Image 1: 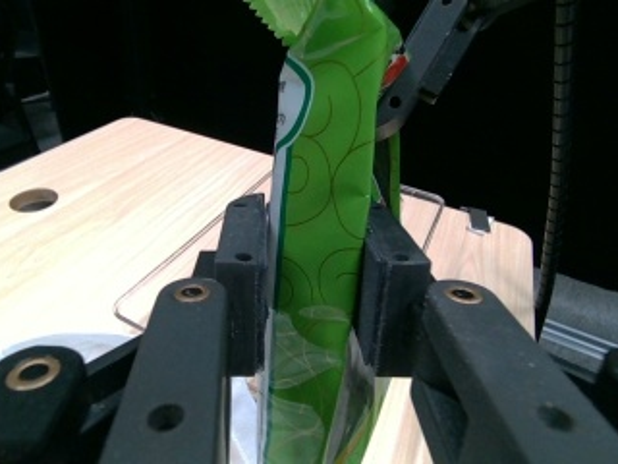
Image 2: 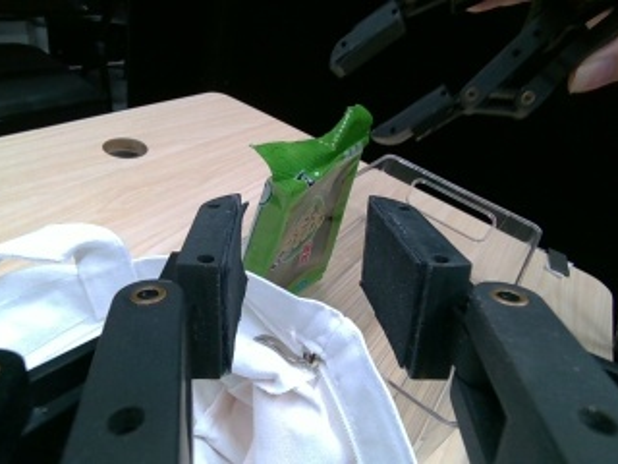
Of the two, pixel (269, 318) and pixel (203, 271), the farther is pixel (269, 318).
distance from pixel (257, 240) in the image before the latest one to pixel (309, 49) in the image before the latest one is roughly 3.9 centimeters
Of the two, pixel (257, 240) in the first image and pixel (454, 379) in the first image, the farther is pixel (257, 240) in the first image.
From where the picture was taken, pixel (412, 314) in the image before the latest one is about 8.2 centimeters away.
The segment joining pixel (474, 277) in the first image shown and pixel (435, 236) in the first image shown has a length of 6.4 centimeters.
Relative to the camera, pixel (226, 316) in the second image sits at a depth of 8.2 centimeters.
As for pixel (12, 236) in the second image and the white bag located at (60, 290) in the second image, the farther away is pixel (12, 236) in the second image.
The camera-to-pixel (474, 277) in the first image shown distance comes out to 42.6 centimeters.
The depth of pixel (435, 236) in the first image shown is 46.9 centimeters.
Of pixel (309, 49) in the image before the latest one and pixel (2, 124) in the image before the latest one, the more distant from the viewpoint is pixel (2, 124) in the image before the latest one.
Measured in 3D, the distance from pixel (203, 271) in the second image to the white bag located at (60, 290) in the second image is 14.1 centimeters.
